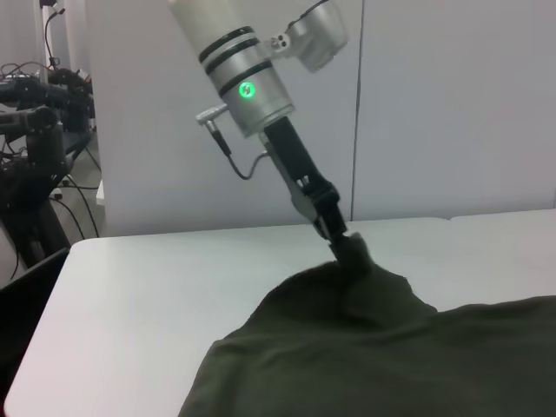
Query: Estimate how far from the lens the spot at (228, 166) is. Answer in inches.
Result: 32.6 inches or so.
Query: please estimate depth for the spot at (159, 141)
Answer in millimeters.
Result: It's 799 millimeters away.
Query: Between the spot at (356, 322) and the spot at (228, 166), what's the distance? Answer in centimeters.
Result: Approximately 38.3 centimeters.
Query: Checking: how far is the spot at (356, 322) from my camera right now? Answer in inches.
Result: Around 21.0 inches.
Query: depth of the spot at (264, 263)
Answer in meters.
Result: Depth: 0.699 meters.
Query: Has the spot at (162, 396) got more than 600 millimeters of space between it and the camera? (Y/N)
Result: N
